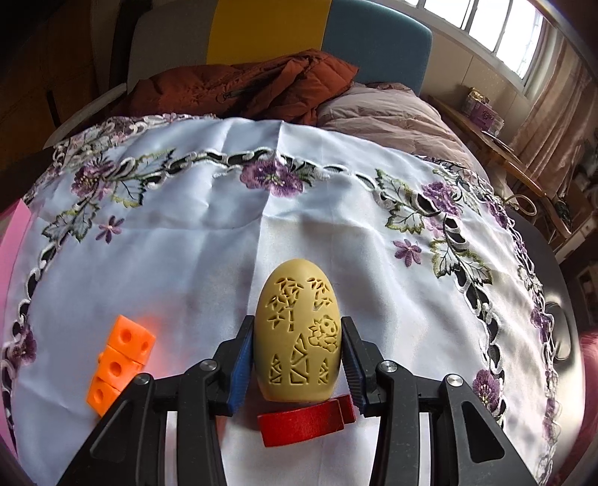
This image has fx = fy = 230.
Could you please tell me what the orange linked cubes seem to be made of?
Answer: The orange cubes seem to be made of plastic.
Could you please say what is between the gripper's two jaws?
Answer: A pale yellow egg-shaped object with cut-out patterns is between the gripper's jaws.
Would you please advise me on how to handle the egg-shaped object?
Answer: Please grip it gently around its sides and keep it steady, as its rounded shape could roll or slip.
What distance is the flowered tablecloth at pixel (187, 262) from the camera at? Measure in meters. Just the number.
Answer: 0.143
